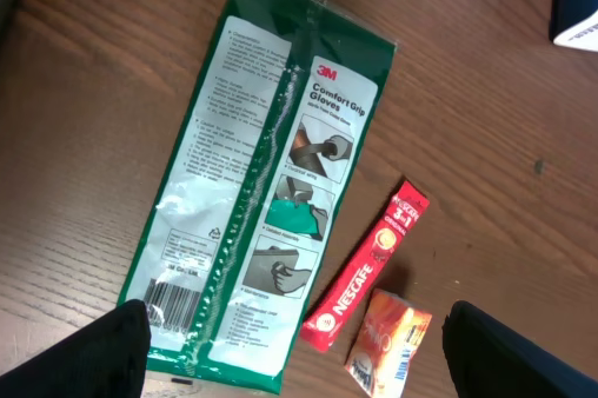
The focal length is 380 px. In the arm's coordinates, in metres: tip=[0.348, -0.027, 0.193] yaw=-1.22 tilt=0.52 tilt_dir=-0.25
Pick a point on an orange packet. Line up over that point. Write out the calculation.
Orange packet: at (393, 327)
Spot straight below the gripper: (211, 225)
Error right in the picture ~ 0.128 m
Error up in the picture ~ -0.077 m
Picture right, in the arm's axes = (cos(yaw), sin(yaw)) = (cos(-1.22), sin(-1.22)) = (0.344, -0.939)
Picture up, in the arm's axes = (-sin(yaw), cos(yaw)) = (0.939, 0.344)
Move = error right * picture right + error up * picture up = 0.128 * (0.344, -0.939) + (-0.077) * (0.939, 0.344) = (-0.028, -0.147) m
Goal = tip + move = (0.348, -0.027) + (-0.028, -0.147) = (0.320, -0.174) m
Distance to move = sqrt((-0.028)**2 + (-0.147)**2) = 0.150 m
Already lined up (within 0.02 m)? 0.150 >= 0.02, so no
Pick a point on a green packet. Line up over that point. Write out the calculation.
Green packet: at (294, 72)
Spot straight below the gripper: (211, 225)
Error right in the picture ~ 0.059 m
Error up in the picture ~ 0.112 m
Picture right, in the arm's axes = (cos(yaw), sin(yaw)) = (cos(-1.22), sin(-1.22)) = (0.344, -0.939)
Picture up, in the arm's axes = (-sin(yaw), cos(yaw)) = (0.939, 0.344)
Move = error right * picture right + error up * picture up = 0.059 * (0.344, -0.939) + 0.112 * (0.939, 0.344) = (0.125, -0.017) m
Goal = tip + move = (0.348, -0.027) + (0.125, -0.017) = (0.473, -0.044) m
Distance to move = sqrt(0.125**2 + (-0.017)**2) = 0.126 m
Already lined up (within 0.02 m)? 0.126 >= 0.02, so no
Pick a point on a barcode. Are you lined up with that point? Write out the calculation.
Barcode: at (171, 302)
Spot straight below the gripper: (211, 225)
Error right in the picture ~ -0.028 m
Error up in the picture ~ -0.054 m
Picture right, in the arm's axes = (cos(yaw), sin(yaw)) = (cos(-1.22), sin(-1.22)) = (0.344, -0.939)
Picture up, in the arm's axes = (-sin(yaw), cos(yaw)) = (0.939, 0.344)
Move = error right * picture right + error up * picture up = -0.028 * (0.344, -0.939) + (-0.054) * (0.939, 0.344) = (-0.060, 0.008) m
Goal = tip + move = (0.348, -0.027) + (-0.060, 0.008) = (0.288, -0.019) m
Distance to move = sqrt((-0.060)**2 + 0.008**2) = 0.061 m
Lined up (within 0.02 m)? 0.061 >= 0.02, so no
